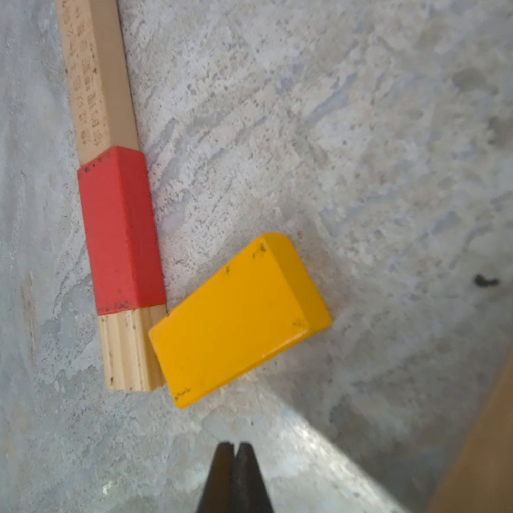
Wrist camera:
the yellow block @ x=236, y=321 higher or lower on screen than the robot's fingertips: higher
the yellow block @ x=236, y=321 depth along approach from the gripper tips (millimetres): 21
